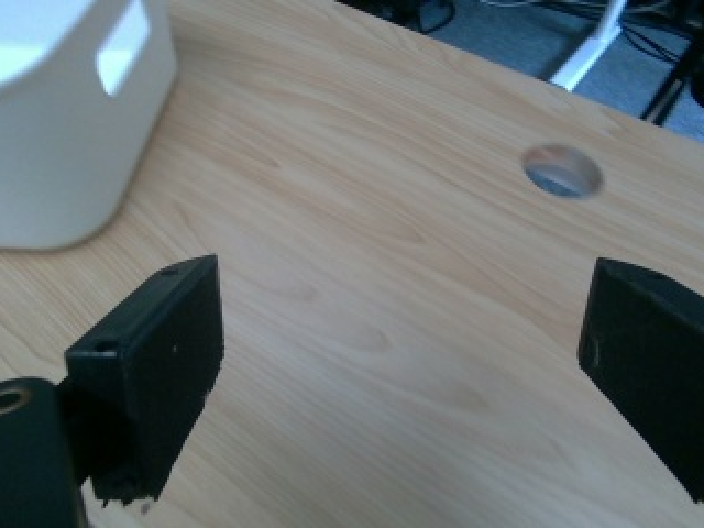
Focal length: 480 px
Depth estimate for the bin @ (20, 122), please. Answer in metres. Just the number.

0.184

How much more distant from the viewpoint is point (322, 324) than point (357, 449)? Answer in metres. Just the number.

0.033

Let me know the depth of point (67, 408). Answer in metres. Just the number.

0.065

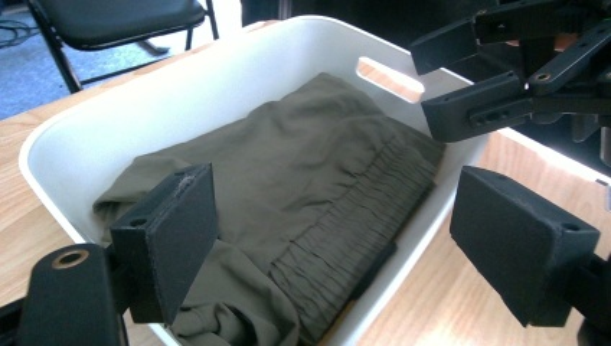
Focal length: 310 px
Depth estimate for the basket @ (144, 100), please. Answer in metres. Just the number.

0.214

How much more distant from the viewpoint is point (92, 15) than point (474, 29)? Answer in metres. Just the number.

0.576

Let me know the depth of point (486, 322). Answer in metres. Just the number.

0.224

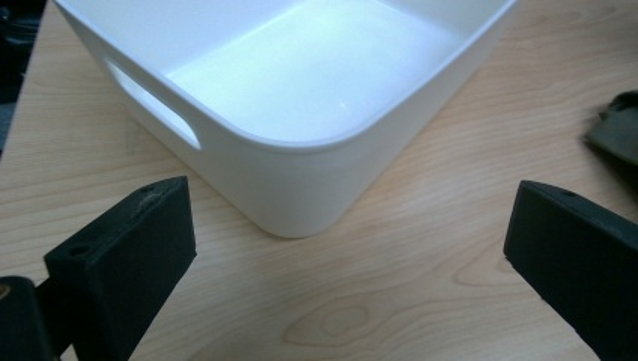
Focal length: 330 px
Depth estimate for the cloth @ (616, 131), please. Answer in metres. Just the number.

0.225

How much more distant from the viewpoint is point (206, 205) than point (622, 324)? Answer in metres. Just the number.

0.138

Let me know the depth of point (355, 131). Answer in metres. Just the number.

0.114

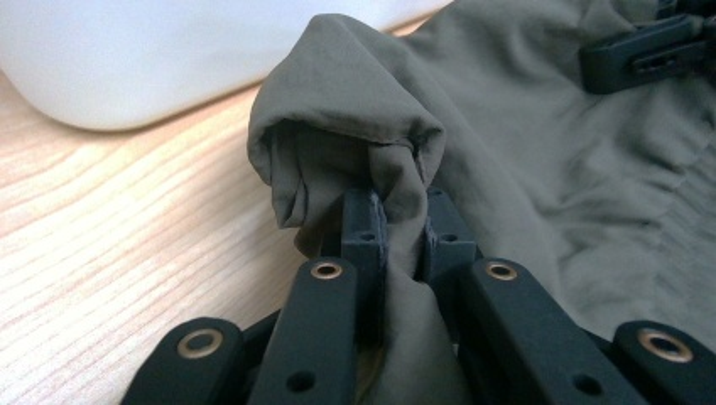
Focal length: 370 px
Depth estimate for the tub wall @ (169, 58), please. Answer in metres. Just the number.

0.132

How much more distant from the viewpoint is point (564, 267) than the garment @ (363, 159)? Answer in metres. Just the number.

0.053

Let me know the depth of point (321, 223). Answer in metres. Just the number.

0.104

